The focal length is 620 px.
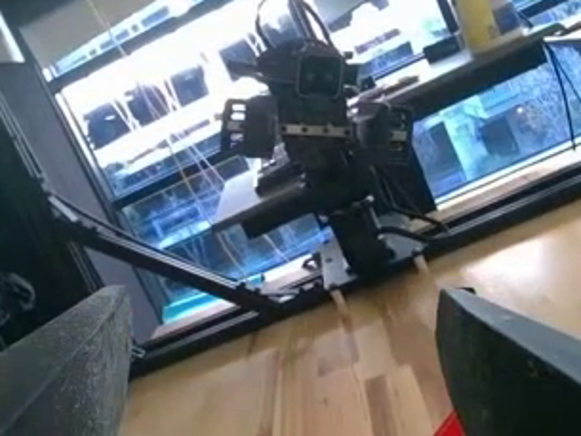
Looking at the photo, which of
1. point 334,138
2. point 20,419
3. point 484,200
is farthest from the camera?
point 484,200

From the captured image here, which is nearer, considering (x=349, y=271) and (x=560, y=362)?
(x=560, y=362)

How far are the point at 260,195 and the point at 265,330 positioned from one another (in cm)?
55.3

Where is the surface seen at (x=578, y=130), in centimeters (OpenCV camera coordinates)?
(139.8, -43.1, 315.5)

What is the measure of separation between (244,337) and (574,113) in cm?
281.9

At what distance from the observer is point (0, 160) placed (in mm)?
745

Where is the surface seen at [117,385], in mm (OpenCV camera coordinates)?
(-27, 26, 95)

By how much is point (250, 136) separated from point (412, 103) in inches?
28.80

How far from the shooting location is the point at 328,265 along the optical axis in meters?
0.82

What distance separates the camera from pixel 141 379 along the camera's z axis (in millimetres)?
790

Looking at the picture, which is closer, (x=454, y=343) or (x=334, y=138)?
(x=454, y=343)

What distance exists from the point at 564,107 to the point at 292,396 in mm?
3127

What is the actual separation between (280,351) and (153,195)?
2916 mm

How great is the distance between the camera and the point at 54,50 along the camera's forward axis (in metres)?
3.31

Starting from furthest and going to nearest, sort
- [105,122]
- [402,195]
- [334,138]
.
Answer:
[105,122] → [402,195] → [334,138]

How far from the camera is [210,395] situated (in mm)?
668

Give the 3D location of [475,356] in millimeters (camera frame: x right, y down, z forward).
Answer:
(27, 21, 96)

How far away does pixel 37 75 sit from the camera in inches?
129.72

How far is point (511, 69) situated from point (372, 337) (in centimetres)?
79.9

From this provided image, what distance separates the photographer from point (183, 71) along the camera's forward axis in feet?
11.09

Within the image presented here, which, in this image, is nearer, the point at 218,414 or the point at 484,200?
the point at 218,414

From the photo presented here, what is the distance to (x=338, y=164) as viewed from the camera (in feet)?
2.39

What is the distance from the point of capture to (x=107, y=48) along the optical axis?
10.946 ft
